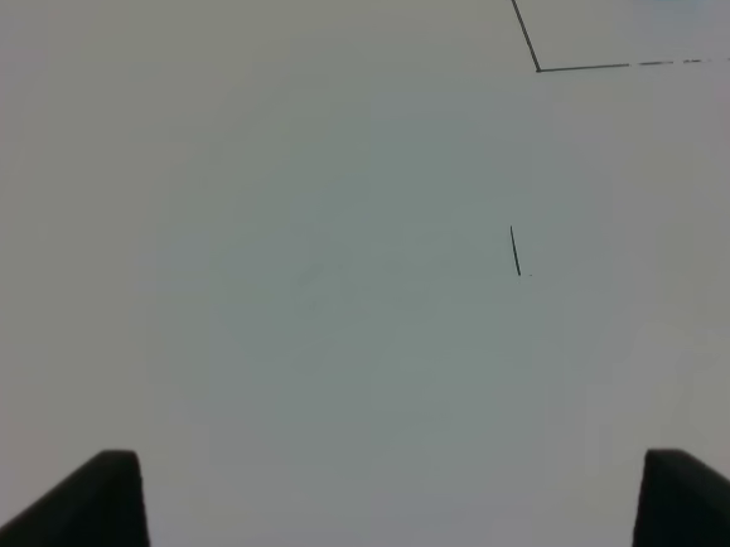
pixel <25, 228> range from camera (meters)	0.444
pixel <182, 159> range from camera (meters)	0.482
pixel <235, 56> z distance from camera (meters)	0.548
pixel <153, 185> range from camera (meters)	0.468
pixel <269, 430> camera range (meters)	0.367
